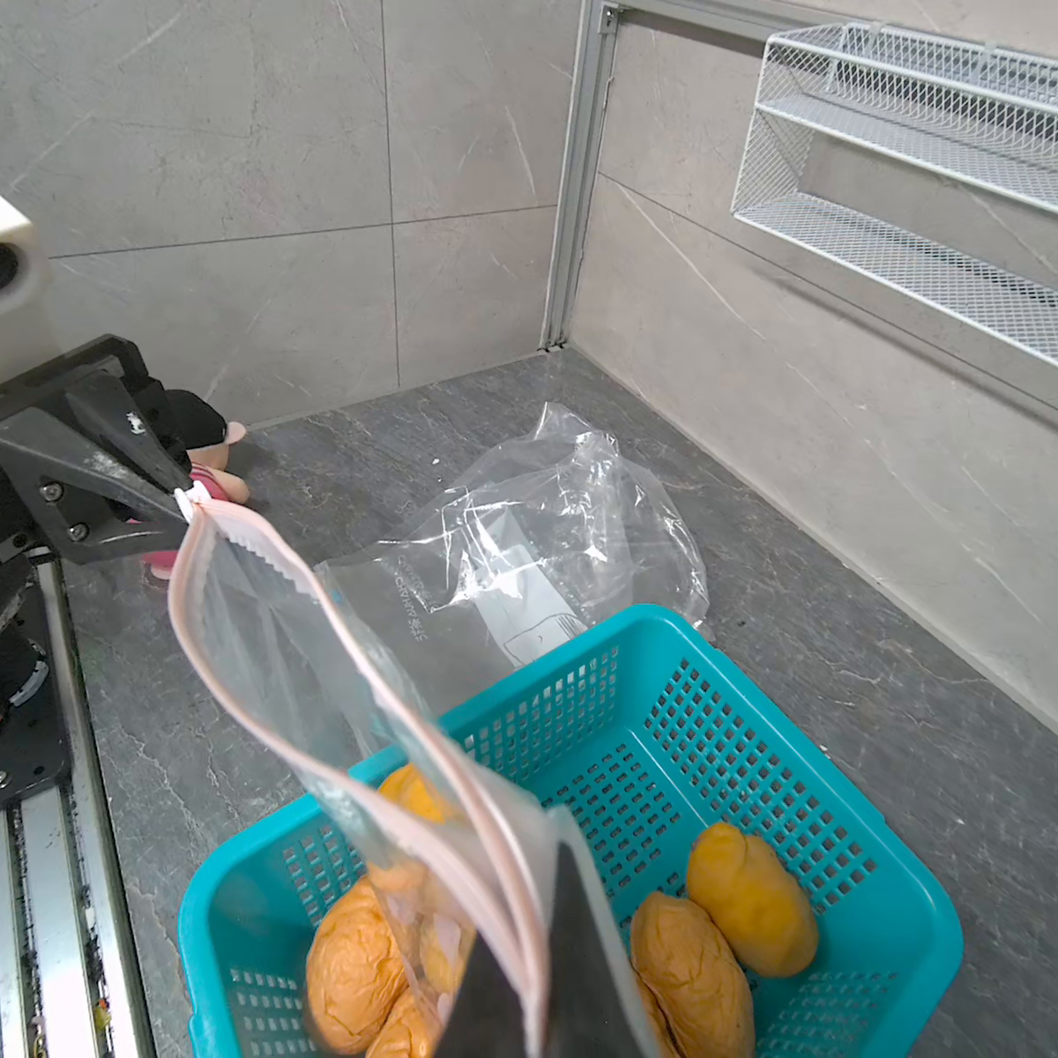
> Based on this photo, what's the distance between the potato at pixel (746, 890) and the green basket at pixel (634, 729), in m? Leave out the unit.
0.146
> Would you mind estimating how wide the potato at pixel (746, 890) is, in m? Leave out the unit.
0.054
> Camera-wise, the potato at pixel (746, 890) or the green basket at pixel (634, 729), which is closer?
potato
